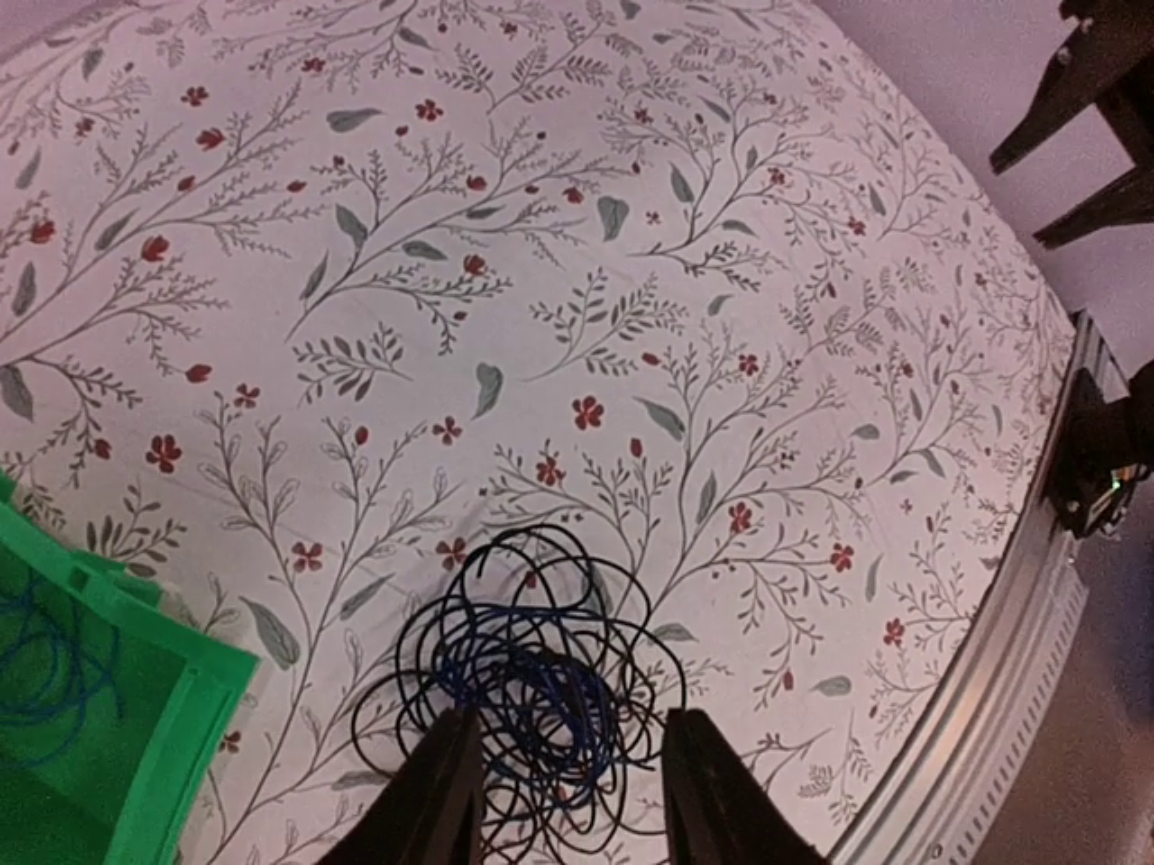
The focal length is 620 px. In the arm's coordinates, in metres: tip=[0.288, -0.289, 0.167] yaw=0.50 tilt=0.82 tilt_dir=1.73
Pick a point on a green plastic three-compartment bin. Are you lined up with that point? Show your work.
Green plastic three-compartment bin: at (110, 801)
Spot straight below the gripper: (442, 662)
Gap right in the picture ~ -0.146 m
Gap up in the picture ~ -0.076 m
Picture right, in the arm's axes = (cos(yaw), sin(yaw)) = (cos(0.50), sin(0.50)) = (0.878, 0.479)
Picture up, in the arm's axes = (-sin(yaw), cos(yaw)) = (-0.479, 0.878)
Move = gap right * picture right + gap up * picture up = -0.146 * (0.878, 0.479) + (-0.076) * (-0.479, 0.878) = (-0.092, -0.137) m
New position = tip + move = (0.288, -0.289) + (-0.092, -0.137) = (0.196, -0.426) m
Distance to move = sqrt((-0.092)**2 + (-0.137)**2) = 0.165 m
Lined up (within 0.02 m)? 0.165 >= 0.02, so no
